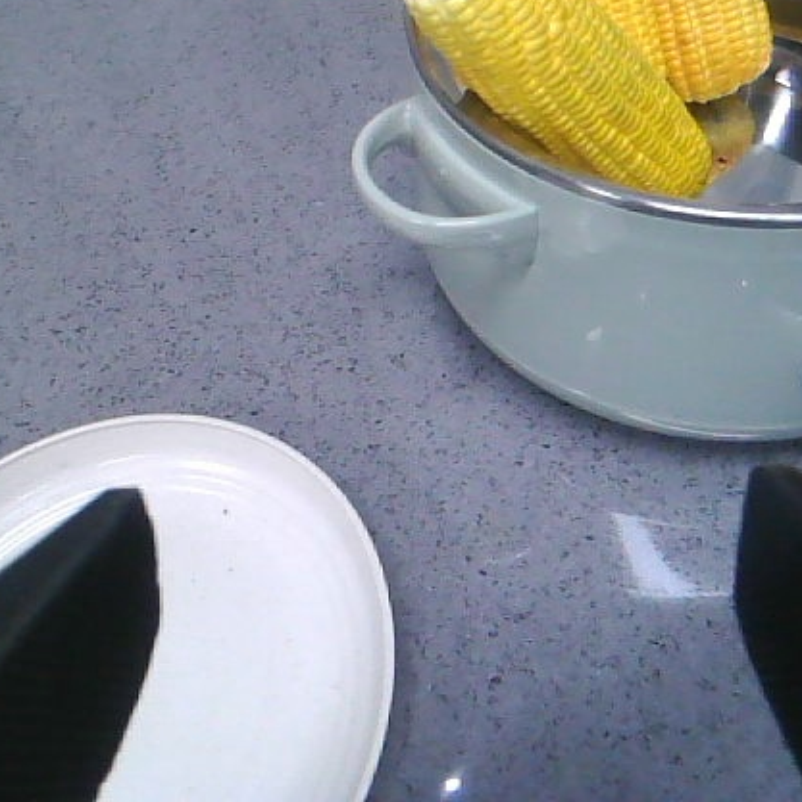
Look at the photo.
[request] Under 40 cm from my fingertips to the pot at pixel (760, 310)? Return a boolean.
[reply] true
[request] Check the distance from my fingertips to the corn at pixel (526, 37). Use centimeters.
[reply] Distance is 20.0 cm.
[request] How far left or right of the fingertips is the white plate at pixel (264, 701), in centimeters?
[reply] Close to 5.9 cm to the left.
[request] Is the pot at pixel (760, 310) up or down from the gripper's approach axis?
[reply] The gripper should go down.
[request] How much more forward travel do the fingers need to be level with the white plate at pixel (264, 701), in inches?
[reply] Around 5.8 in forward.
